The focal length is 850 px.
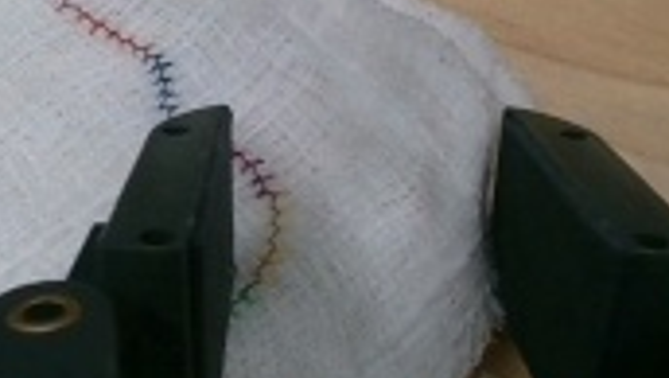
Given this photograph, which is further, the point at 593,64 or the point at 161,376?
the point at 593,64

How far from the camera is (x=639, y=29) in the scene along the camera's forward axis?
0.129m

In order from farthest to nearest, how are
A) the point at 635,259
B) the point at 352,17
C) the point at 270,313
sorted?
the point at 352,17
the point at 270,313
the point at 635,259

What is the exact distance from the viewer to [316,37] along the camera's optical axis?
0.109 m

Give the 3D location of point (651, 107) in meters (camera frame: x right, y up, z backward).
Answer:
(0.045, 0.012, -0.122)

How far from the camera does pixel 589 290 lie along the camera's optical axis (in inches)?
2.92

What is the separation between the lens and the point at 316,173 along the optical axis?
9.7 centimetres

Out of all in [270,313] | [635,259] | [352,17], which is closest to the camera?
[635,259]

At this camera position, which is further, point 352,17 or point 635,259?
point 352,17

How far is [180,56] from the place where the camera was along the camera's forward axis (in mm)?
110

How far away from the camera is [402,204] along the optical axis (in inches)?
3.69

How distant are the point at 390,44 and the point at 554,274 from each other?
38 millimetres

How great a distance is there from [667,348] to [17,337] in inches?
2.05

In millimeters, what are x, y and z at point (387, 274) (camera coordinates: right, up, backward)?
(5, -9, -91)

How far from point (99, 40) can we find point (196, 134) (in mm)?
33

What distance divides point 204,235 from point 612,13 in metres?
0.083

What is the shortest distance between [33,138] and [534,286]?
6.3cm

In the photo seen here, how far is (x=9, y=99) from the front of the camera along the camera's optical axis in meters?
0.109

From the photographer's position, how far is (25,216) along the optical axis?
0.099m

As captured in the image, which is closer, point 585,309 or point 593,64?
point 585,309

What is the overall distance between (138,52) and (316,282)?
0.042 meters

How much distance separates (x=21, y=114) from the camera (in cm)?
10.7

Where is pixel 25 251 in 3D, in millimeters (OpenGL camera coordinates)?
(-36, -7, -97)
